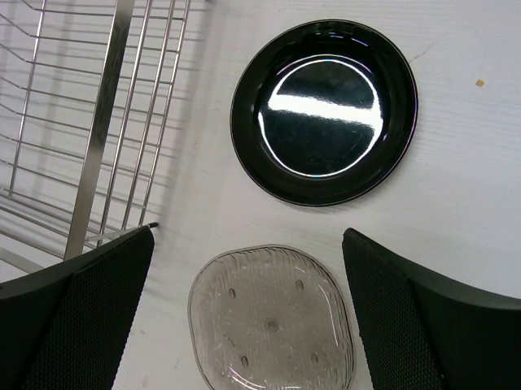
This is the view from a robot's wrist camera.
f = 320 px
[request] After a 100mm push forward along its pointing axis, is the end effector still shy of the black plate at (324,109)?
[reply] Yes
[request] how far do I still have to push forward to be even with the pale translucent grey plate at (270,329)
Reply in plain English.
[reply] The fingertips would draw even with the pale translucent grey plate at (270,329) after a forward move of 8mm.
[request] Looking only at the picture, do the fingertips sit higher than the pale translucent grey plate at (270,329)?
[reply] Yes.
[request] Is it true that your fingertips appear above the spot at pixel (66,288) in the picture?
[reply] Yes.
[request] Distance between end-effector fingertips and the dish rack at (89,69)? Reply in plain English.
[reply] Distance from the fingertips to the dish rack: 337mm.
